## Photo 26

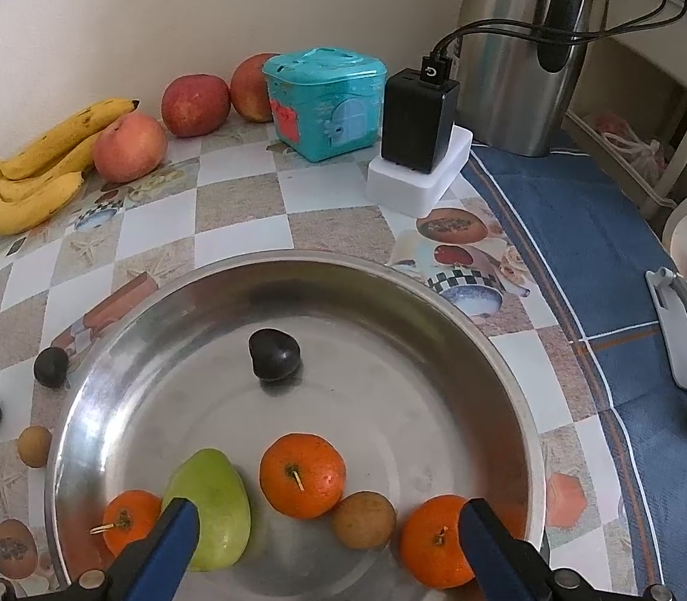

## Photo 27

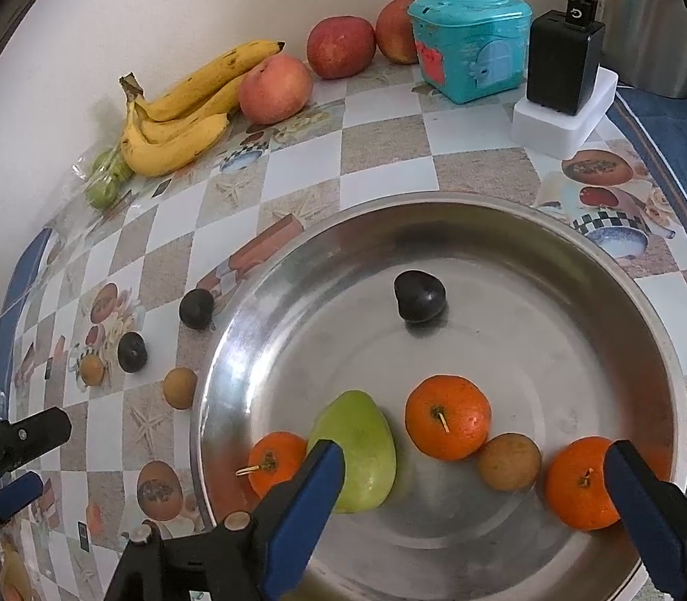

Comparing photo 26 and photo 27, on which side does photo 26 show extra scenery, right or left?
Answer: Right
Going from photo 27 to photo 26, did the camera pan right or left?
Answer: Right
